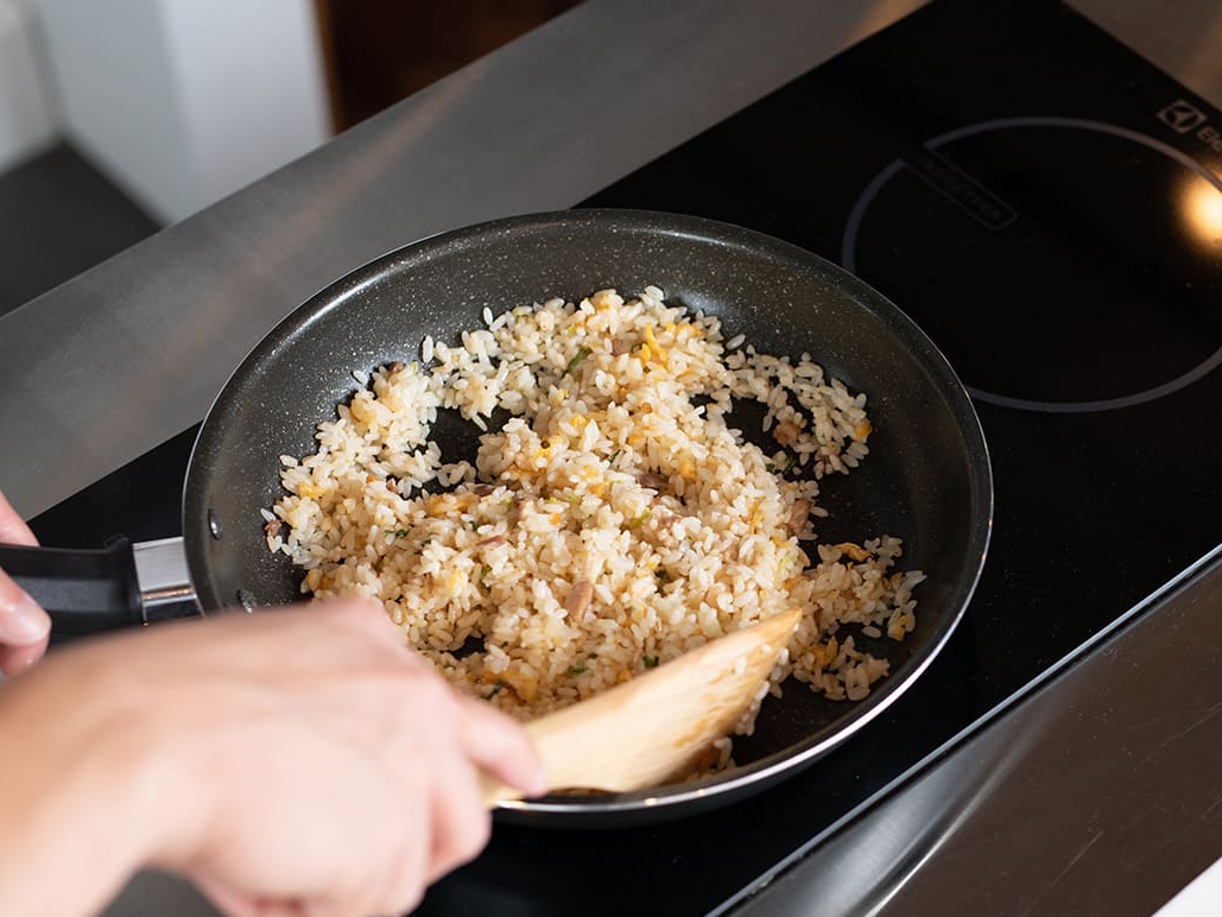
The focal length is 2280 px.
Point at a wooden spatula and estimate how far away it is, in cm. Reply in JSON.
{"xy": [657, 715], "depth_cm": 72.1}
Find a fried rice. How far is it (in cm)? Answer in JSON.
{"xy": [594, 503], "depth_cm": 80.8}
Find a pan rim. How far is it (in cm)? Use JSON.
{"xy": [673, 231], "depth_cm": 84.7}
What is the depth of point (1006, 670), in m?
0.776
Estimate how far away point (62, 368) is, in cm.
86.5
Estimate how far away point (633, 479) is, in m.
0.821
